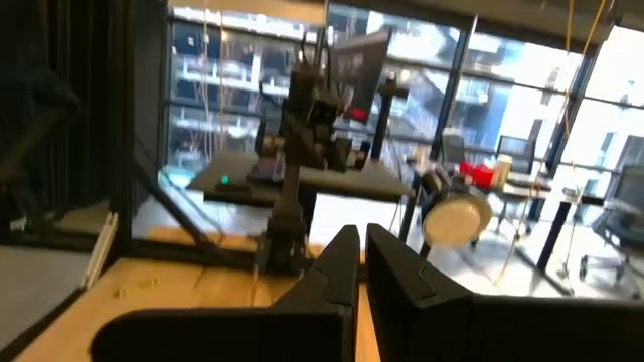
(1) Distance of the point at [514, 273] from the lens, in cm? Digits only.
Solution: 262.4
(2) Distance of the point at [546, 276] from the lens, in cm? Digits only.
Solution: 266.4
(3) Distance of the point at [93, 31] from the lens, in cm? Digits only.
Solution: 217.1
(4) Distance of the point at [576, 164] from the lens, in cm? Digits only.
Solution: 351.7
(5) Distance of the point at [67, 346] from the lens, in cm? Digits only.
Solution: 48.9
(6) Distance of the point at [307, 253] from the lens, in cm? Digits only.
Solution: 79.9
